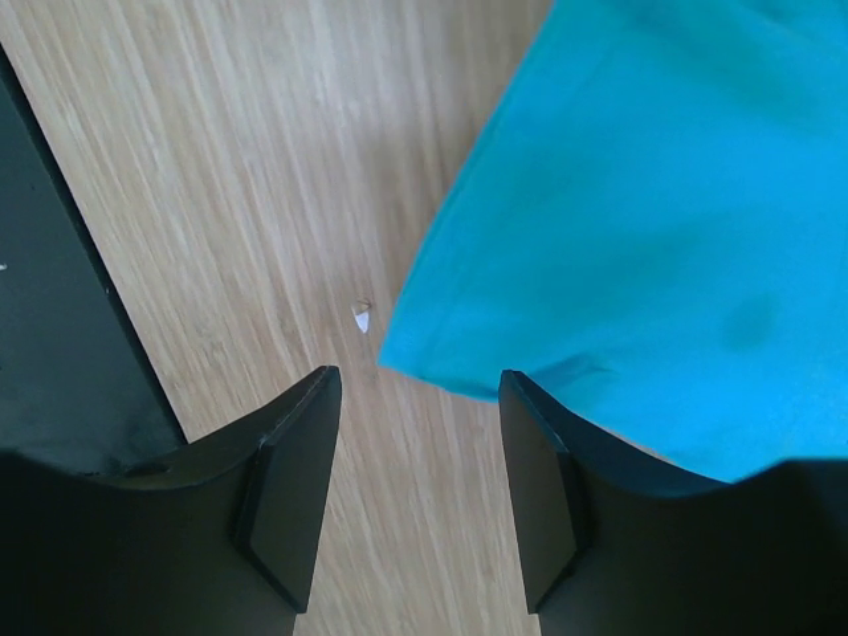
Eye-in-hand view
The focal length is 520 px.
Query: If the similar white scrap @ (362, 314)'s image x-coordinate (increasing rightward) were mistakenly reported using the turquoise hem @ (636, 227)'s, would the value be too small or too large?
Result: too large
Query: When the turquoise hem @ (636, 227) is spotted after the similar white scrap @ (362, 314) during a straight side-to-side glance across the photo, toward which side, left or right, is the glance moving?
Result: right
